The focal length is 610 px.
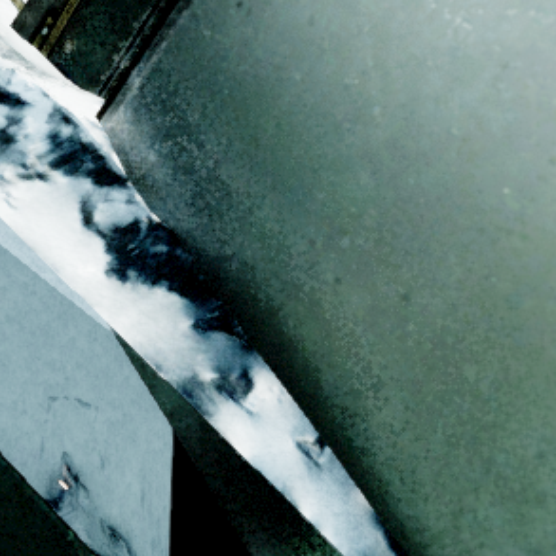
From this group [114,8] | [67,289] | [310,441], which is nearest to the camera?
[310,441]

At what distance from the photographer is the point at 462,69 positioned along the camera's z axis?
0.83m

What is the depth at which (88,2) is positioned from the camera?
1.27 metres

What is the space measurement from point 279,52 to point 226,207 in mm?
276

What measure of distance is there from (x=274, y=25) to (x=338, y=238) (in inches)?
14.2

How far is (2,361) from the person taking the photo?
192 cm

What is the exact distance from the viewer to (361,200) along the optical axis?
927 mm

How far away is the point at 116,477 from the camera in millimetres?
2441

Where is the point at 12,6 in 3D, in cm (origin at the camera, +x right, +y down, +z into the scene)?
(-79, -81, 161)

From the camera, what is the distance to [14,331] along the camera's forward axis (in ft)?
6.64

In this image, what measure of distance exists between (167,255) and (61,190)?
221 millimetres

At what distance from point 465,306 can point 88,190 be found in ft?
2.12

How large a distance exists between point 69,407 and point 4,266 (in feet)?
1.88

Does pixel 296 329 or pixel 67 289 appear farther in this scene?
pixel 67 289

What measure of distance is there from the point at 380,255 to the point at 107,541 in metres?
1.73

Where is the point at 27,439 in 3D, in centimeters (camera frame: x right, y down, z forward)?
(-81, 51, 194)

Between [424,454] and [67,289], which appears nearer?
[424,454]

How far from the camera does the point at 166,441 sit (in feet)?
9.95

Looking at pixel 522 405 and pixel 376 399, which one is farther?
pixel 376 399

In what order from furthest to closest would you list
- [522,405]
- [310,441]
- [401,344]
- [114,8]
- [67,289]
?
[67,289]
[114,8]
[310,441]
[401,344]
[522,405]

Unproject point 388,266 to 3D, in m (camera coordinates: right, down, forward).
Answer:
(0.15, -0.02, 0.92)

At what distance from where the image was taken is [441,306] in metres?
0.89

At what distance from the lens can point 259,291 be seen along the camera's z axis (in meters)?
1.03
